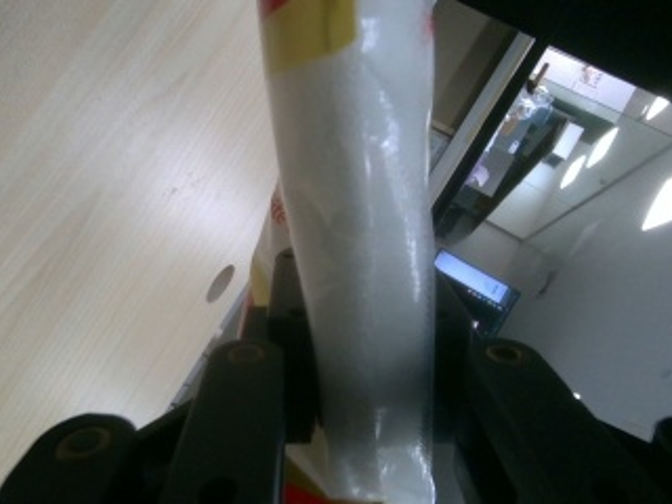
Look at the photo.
A straight line from the bag at column 355, row 242 to the spot at pixel column 349, row 349 would be 1.7 cm long.
Seen from the camera, the spot at pixel column 349, row 349 lies at a depth of 7.2 cm.
Compared with the spot at pixel column 540, row 366, the spot at pixel column 526, row 307 is farther from the lens by 422.2 cm.
